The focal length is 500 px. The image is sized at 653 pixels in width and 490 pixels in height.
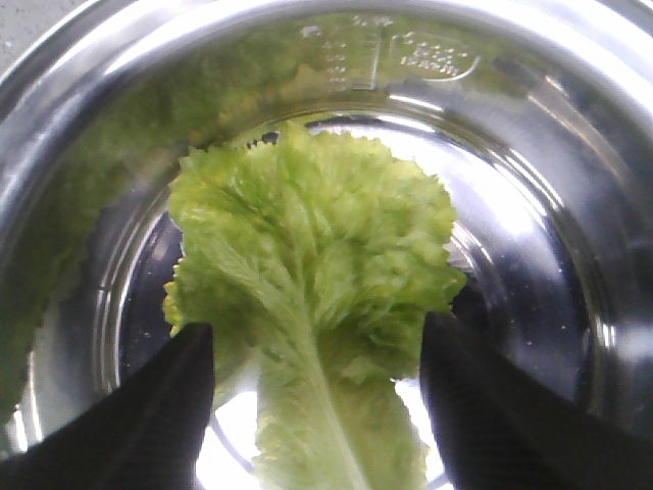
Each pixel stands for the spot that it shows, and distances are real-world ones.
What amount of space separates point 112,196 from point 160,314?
0.049 metres

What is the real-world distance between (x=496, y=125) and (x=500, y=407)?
13.9 cm

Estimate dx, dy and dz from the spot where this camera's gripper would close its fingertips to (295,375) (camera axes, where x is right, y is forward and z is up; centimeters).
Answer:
(-0.8, 7.0, -2.7)

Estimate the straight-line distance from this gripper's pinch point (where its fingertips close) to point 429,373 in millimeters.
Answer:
26

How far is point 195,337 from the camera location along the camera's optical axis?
0.104m

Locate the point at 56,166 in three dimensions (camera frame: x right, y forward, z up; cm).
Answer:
(-7.8, 15.5, 1.7)

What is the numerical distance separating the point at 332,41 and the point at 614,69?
0.083 m

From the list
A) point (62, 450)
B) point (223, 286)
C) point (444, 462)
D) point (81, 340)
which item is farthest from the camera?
point (223, 286)

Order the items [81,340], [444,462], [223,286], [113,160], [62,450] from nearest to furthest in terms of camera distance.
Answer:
[62,450]
[444,462]
[81,340]
[113,160]
[223,286]

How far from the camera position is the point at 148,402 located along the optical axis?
8.1 centimetres

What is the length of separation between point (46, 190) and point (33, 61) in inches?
1.49

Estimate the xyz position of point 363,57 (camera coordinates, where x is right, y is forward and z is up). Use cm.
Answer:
(1.8, 18.7, 6.1)

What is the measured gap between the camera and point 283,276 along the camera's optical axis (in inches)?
7.83

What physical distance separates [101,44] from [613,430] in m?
0.152

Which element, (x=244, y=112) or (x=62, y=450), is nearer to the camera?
(x=62, y=450)

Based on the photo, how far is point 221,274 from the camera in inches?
8.06

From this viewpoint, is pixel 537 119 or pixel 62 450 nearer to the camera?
pixel 62 450

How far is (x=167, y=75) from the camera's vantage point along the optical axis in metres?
0.161

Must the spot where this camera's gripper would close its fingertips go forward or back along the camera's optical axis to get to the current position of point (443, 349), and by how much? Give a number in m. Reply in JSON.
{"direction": "back", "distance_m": 0.018}

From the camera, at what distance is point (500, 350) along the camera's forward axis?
217 mm

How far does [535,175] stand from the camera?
0.638ft

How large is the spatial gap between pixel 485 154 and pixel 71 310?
0.164 m

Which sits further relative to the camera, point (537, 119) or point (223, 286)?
point (223, 286)

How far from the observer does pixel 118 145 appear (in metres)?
0.176

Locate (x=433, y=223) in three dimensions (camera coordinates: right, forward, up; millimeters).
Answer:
(47, 201, 0)

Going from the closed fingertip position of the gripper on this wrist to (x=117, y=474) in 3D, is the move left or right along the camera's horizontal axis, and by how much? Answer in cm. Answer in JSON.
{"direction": "left", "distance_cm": 2.5}

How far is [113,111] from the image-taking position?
16.1cm
